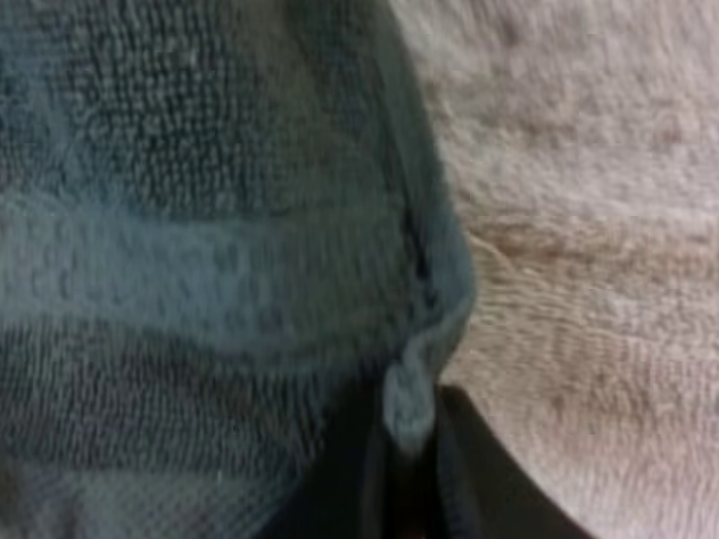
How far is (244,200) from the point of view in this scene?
0.449ft

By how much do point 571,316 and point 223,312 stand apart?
0.081 metres

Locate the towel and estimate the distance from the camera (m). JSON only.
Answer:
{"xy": [203, 225], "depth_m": 0.138}

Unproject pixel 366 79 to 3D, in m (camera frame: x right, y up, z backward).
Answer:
(0.001, 0.037, -0.136)

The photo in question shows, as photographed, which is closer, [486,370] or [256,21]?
[256,21]

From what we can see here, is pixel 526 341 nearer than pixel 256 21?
No

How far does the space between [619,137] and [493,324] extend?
0.165 ft

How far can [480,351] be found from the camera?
16.7 centimetres

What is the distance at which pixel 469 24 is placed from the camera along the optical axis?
0.474 ft

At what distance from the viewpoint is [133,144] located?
137 mm

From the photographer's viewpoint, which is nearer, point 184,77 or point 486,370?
point 184,77

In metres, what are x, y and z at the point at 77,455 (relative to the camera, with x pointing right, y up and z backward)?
(-0.060, -0.040, -0.149)

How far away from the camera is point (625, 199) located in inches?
5.99

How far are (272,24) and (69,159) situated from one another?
49 millimetres

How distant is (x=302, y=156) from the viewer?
136 millimetres

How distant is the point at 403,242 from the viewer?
13.8cm

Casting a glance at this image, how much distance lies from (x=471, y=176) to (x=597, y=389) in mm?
61

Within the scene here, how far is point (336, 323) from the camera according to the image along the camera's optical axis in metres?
0.135
